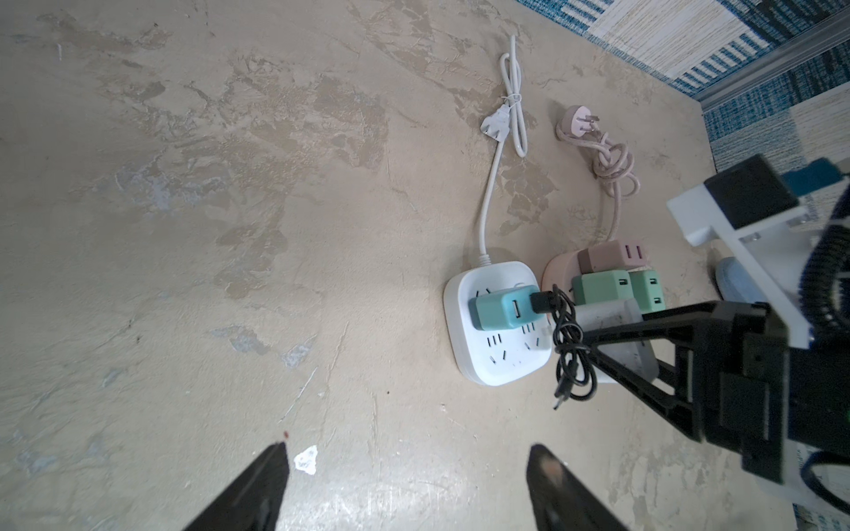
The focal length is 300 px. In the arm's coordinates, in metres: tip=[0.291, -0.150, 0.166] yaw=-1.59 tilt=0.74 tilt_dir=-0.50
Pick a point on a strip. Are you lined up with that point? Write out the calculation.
Strip: pixel (487, 363)
Where the gripper would land if lowered vertically: (328, 359)
Error right in the image ≈ 0.128 m
Error up in the image ≈ -0.007 m
Image right, in the arm's axes = (cos(yaw), sin(yaw)) = (cos(-1.59), sin(-1.59)) = (-0.019, -1.000)
Image up, in the arm's axes = (-sin(yaw), cos(yaw)) = (1.000, -0.019)
Move = error right × image right + error up × image up = 0.128 × (-0.019, -1.000) + (-0.007) × (1.000, -0.019) = (-0.009, -0.128) m
Target = tip + move = (0.291, -0.150) + (-0.009, -0.128) = (0.282, -0.278) m
Distance to move = √((-0.009)² + (-0.128)²) = 0.128 m
Lined up (within 0.02 m)? 0.128 ≥ 0.02, so no
